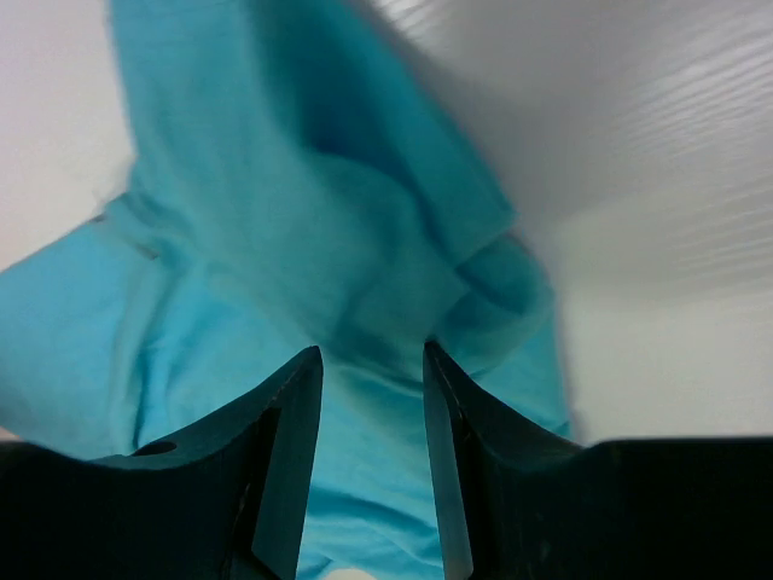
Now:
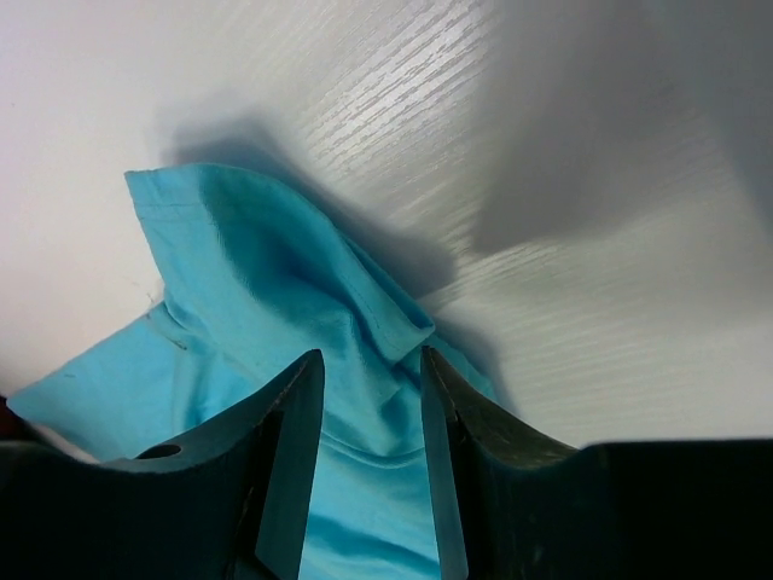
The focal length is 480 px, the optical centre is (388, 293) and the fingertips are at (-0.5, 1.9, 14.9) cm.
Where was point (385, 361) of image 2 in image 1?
[451, 259]
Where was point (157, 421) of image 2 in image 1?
[86, 369]
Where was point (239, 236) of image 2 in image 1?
[277, 77]
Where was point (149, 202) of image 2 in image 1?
[139, 12]
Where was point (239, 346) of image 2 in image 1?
[241, 246]
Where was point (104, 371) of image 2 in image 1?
[19, 305]
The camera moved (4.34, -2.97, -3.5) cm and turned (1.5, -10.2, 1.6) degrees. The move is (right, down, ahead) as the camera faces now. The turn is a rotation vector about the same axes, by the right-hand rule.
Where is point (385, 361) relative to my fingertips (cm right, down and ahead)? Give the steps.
Match in image 1: (451, 259)
Lens distortion: small
Corrected for the turn = (451, 259) rotated by (-1.5, 10.2, -1.6) degrees = (540, 267)
Disparity in x = 540 - 385 = 155 px
Pixels from centre = 540 - 388 = 152 px
Depth = (focal length * move right - pixels from centre * move ahead) / disparity = (480 * 4.34 - 152 * (-3.5)) / 155 = (2083.2 - (-532)) / 155 = 2615.2 / 155 = 16.9 cm
Right of the camera = (x - centre x) * depth / focal length = (385 - 388) * 16.9 / 480 = -0.1 cm
Down from the camera = (y - centre y) * depth / focal length = (361 - 293) * 16.9 / 480 = 2.4 cm
From the fingertips = (right, down, depth) - fingertips = (-0.1, 2.4, 16.9) - (-0.5, 1.9, 14.9) = (0.4, 0.5, 2.0) cm
Would the fingertips close on that exact spot? maybe
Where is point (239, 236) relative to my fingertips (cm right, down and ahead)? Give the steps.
Match in image 1: (277, 77)
Lens distortion: small
Corrected for the turn = (277, 77) rotated by (-1.5, 10.2, -1.6) degrees = (360, 99)
Disparity in y = 99 - 236 = -137 px
Pixels from centre = 99 - 293 = -194 px
Depth = (focal length * move down - pixels from centre * move ahead) / disparity = (480 * (-2.97) - (-194) * (-3.5)) / (-137) = (-1425.6 - 679) / (-137) = -2104.6 / (-137) = 15.4 cm
Right of the camera = (x - centre x) * depth / focal length = (239 - 388) * 15.4 / 480 = -4.8 cm
Down from the camera = (y - centre y) * depth / focal length = (236 - 293) * 15.4 / 480 = -1.8 cm
From the fingertips = (right, down, depth) - fingertips = (-4.8, -1.8, 15.4) - (-0.5, 1.9, 14.9) = (-4.3, -3.7, 0.5) cm
Would the fingertips close on that exact spot? no
